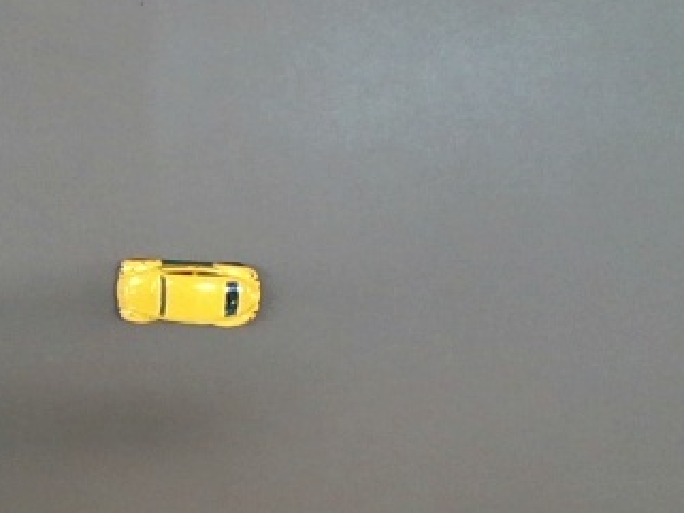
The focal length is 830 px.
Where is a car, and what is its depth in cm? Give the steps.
Pixel: (188, 290)
Edges: (115, 290), (260, 294)
Size in the image = √((260 − 115)² + (294 − 290)²) = 145 px
True size ≈ 10.5 cm
Depth = focal length × true size ÷ size in the image = 830 × 10.5 ÷ 145 = 60.1 cm
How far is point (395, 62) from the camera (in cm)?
59.3
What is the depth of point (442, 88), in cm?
59.4
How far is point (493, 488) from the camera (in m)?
0.645
